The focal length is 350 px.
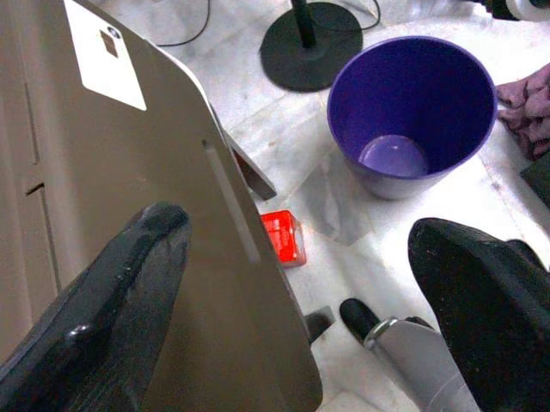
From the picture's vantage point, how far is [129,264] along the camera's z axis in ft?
0.212

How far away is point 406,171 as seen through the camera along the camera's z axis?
0.793m

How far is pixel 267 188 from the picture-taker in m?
0.807

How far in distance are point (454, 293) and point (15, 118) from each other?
0.236m

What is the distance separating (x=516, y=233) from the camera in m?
0.728

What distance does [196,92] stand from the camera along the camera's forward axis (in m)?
0.390

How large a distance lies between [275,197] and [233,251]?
0.597 meters

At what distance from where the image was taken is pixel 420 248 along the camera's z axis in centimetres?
9.7

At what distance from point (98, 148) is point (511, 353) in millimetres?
218

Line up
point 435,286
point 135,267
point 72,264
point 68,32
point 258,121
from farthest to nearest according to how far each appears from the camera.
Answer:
point 258,121, point 68,32, point 72,264, point 435,286, point 135,267

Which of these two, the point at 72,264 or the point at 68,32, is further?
the point at 68,32

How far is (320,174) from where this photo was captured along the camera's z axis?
2.799 ft

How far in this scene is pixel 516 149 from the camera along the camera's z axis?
76.3 cm

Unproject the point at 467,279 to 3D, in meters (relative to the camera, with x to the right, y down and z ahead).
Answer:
(0.041, 0.016, 0.075)

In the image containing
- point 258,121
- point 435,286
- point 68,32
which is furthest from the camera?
point 258,121

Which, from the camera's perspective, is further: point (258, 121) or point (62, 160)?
point (258, 121)

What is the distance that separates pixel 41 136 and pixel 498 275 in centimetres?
21.6

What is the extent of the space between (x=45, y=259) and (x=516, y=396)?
18.8cm

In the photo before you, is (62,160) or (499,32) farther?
(499,32)

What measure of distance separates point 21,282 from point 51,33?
0.538 ft

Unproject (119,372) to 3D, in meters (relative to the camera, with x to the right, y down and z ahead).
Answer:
(-0.028, 0.030, 0.063)

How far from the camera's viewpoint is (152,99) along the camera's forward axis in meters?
0.288

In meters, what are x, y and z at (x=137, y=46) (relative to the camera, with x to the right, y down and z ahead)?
(-0.127, -0.147, 0.319)
